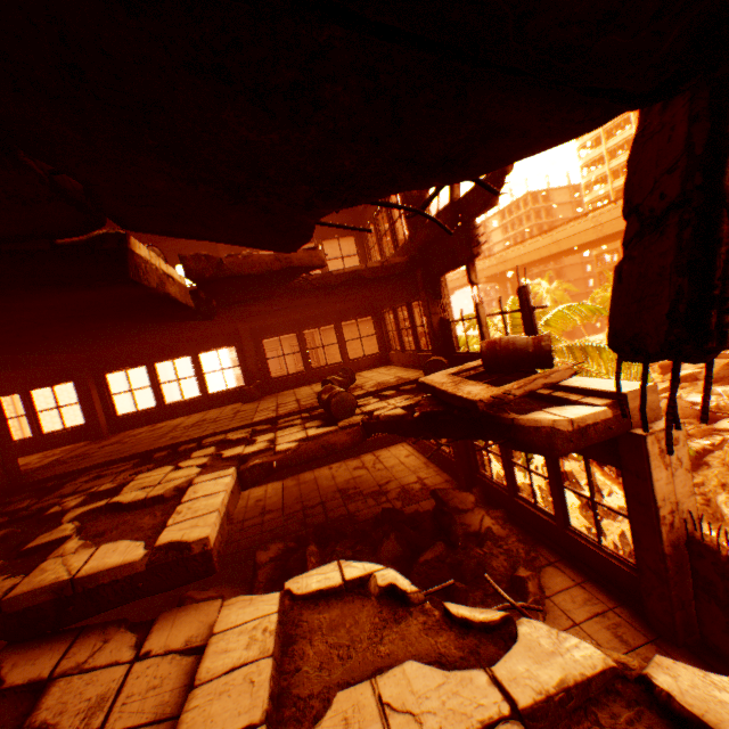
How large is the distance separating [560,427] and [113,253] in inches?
186

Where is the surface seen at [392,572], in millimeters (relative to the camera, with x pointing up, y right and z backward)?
(-1745, 234, -3061)

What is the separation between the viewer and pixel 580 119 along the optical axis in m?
1.31

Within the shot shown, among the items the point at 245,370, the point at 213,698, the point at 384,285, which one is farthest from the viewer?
the point at 245,370

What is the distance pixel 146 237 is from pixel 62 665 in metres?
11.1

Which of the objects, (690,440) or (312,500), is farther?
(690,440)

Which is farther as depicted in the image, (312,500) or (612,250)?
(612,250)

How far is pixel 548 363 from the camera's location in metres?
4.97

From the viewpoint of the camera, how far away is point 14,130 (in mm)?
1649

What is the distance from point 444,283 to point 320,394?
13.4ft

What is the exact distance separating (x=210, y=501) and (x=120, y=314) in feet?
10.7

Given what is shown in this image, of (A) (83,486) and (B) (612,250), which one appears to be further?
(B) (612,250)

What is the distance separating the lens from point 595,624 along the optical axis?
15.8ft

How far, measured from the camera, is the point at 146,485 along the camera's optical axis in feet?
17.1

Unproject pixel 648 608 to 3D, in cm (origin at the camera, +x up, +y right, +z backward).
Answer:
(-306, 356, -456)

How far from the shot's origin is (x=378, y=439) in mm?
13820

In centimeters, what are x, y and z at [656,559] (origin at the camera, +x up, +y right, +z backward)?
(-229, 343, -428)

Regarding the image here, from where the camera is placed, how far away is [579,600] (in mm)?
5223

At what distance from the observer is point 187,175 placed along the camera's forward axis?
1962mm

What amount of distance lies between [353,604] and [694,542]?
386cm

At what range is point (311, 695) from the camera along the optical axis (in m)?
2.11

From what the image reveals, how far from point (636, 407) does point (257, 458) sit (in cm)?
519

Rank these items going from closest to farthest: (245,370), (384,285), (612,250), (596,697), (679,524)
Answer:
1. (596,697)
2. (679,524)
3. (384,285)
4. (245,370)
5. (612,250)
